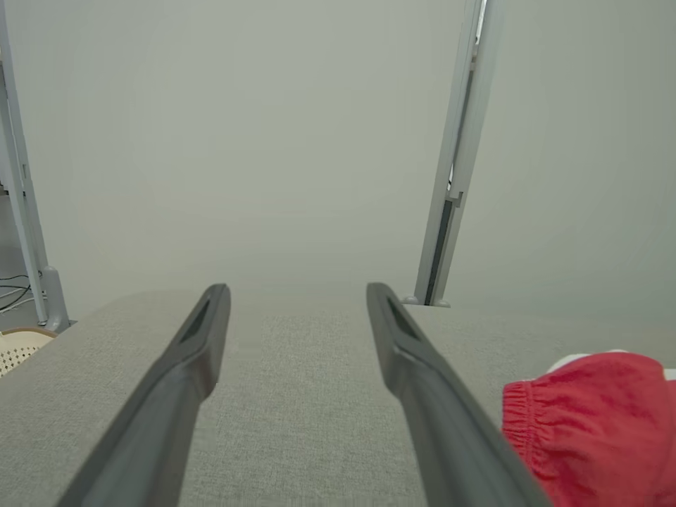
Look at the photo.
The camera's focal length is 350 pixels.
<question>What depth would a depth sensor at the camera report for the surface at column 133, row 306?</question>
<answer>46.6 cm.</answer>
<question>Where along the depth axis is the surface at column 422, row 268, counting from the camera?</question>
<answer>86.3 cm.</answer>
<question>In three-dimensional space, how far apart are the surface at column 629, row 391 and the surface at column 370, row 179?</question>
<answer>64.2 cm.</answer>
